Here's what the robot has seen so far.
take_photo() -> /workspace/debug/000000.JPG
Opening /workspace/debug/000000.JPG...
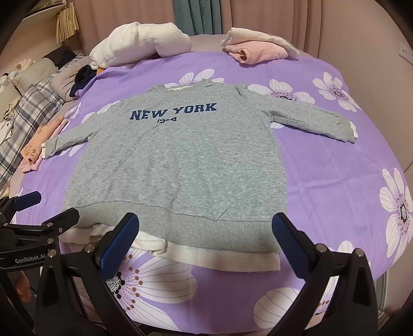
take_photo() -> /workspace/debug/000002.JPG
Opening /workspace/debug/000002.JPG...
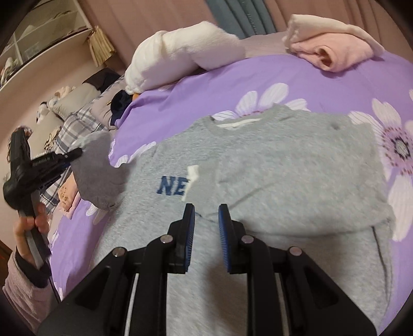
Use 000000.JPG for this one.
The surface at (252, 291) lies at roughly 13.9 centimeters from the camera.
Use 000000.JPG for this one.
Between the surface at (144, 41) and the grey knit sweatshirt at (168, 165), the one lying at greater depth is the surface at (144, 41).
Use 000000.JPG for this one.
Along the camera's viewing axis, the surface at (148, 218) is 19.3 centimeters out.
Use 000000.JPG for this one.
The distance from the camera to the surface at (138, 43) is 43.8 centimeters.
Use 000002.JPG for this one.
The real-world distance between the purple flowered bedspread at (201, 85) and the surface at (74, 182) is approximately 55.1 centimeters.
